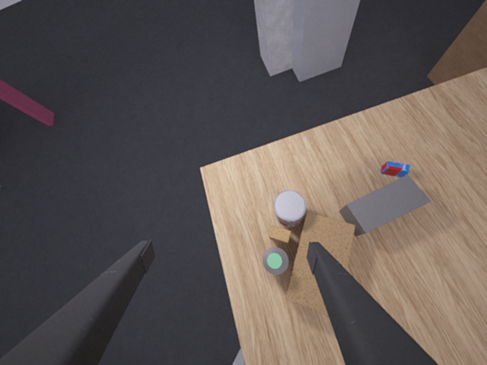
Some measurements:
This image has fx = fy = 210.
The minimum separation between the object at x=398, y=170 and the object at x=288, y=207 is 0.236 m.
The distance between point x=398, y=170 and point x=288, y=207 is 0.311 m.
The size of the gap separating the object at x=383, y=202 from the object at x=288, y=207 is 0.094 m.
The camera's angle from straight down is 23°.
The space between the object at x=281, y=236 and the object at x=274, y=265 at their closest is 0.016 m.
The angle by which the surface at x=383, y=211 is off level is 0°.
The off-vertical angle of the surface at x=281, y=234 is 90°.
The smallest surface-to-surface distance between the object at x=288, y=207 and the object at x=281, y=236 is 0.019 m.
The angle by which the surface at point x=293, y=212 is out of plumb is 90°.
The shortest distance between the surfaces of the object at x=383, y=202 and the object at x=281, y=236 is 0.146 m.
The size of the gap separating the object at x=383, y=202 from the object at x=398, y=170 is 0.026 m.
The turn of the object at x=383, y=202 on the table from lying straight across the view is 24°.
